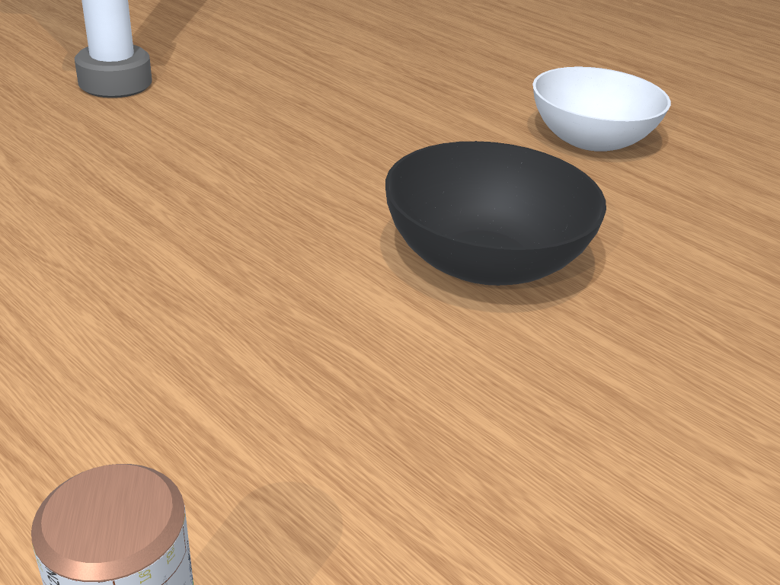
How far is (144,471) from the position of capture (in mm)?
328

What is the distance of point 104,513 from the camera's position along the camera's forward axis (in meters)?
0.31

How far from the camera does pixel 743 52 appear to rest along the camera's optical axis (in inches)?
45.61

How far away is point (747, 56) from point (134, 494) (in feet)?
3.52

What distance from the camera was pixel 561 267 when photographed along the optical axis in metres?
0.65

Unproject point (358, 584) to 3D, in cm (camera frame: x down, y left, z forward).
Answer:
(15.1, 1.6, 45.0)

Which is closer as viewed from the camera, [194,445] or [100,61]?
[194,445]

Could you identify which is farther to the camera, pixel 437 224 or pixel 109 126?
pixel 109 126

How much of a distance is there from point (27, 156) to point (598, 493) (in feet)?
1.95

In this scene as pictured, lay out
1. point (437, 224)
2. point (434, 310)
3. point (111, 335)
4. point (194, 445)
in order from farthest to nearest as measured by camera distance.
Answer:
point (437, 224) → point (434, 310) → point (111, 335) → point (194, 445)

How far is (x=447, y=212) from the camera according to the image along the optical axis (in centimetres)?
74.2

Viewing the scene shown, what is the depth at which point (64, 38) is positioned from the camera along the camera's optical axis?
105.0 centimetres

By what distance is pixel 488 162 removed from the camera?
750 millimetres

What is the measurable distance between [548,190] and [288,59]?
44.2 cm

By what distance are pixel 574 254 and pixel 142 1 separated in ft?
2.63

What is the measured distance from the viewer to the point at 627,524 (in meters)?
0.49

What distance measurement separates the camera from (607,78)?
0.94 meters

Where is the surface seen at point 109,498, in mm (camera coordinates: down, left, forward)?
(75, 102, 316)

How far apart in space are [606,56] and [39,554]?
0.99 metres

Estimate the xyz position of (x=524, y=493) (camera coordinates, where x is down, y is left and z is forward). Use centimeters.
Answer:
(11.7, -7.8, 50.8)

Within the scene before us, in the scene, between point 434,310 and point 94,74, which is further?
point 94,74

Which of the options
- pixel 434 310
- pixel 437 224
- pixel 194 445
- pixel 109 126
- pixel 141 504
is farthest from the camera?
pixel 109 126

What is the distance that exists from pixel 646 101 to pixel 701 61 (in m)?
0.27
